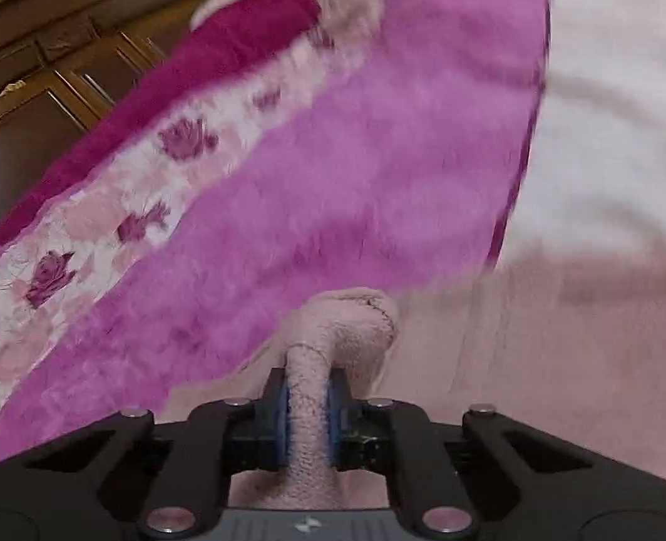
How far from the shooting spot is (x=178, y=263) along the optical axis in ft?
1.616

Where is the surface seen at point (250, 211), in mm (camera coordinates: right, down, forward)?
(-93, -66, 520)

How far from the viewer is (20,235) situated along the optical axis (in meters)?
0.608

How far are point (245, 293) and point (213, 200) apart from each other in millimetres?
249

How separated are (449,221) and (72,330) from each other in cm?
40.0

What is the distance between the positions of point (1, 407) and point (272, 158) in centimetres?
46.5

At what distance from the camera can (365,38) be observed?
1007mm

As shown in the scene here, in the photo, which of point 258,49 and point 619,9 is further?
point 258,49

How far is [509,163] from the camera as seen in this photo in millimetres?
400

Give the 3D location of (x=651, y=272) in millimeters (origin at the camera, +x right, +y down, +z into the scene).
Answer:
(190, 1, 231)

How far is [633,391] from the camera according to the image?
18.5 centimetres

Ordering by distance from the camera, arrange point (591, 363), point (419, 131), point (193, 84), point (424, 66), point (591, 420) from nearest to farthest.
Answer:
1. point (591, 420)
2. point (591, 363)
3. point (419, 131)
4. point (424, 66)
5. point (193, 84)

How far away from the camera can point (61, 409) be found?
14.05 inches

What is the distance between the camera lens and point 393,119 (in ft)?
1.907

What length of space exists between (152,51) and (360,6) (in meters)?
0.627

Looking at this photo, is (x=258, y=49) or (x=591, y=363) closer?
(x=591, y=363)

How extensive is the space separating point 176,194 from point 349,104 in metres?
0.296

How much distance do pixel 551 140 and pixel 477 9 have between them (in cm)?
49.5

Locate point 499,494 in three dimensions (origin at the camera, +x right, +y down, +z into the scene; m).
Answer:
(0.028, 0.036, 0.067)

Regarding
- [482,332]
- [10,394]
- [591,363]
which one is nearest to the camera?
[591,363]

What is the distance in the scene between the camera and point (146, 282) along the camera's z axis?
1.594 feet

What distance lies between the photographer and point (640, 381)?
18.8 cm

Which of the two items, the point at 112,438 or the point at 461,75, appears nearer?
the point at 112,438
